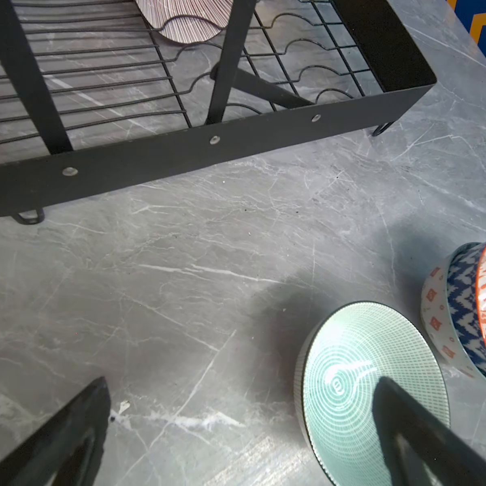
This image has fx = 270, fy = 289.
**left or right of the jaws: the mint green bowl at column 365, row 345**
right

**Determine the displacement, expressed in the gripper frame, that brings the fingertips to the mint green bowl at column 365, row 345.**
101 mm to the right, 85 mm down, 99 mm forward

